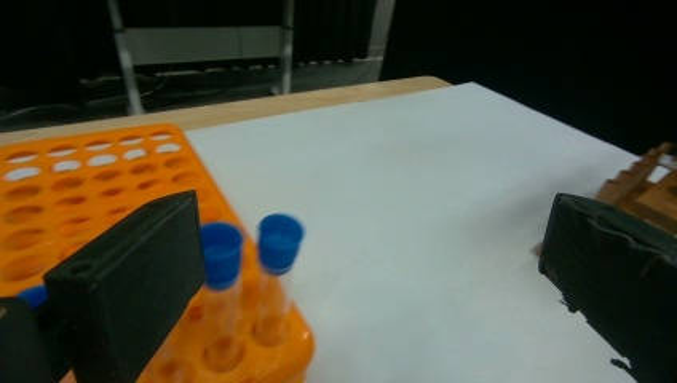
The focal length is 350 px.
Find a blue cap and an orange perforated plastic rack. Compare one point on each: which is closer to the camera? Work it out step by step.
Blue cap: pixel (280, 229), depth ≈ 12.4 cm
Orange perforated plastic rack: pixel (79, 179), depth ≈ 23.1 cm
Compare the depths: 12.4 < 23.1
Closer to the camera: blue cap
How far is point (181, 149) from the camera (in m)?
0.28
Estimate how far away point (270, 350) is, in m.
0.16
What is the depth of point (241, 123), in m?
0.42
